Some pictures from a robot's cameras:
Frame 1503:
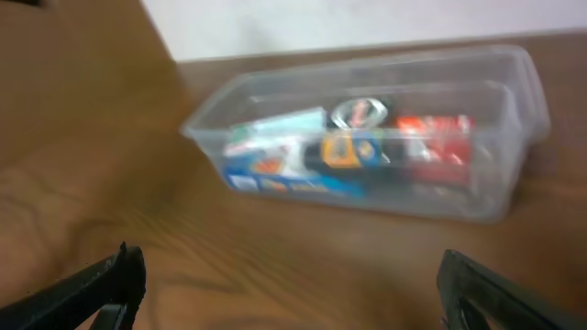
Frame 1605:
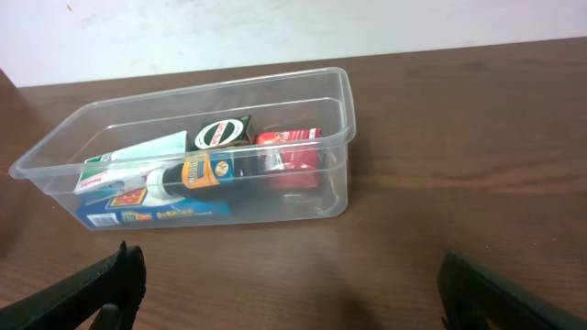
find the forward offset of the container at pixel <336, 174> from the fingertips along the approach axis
about 14.1cm
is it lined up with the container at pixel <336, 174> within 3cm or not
no
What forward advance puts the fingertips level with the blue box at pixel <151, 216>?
about 17.6cm
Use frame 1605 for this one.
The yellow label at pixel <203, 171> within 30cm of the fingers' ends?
yes
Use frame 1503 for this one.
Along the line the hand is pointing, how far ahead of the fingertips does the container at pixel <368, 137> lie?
about 14.5cm
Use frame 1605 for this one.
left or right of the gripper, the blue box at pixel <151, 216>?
left
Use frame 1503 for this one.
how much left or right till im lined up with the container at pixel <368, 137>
right by 5.9cm
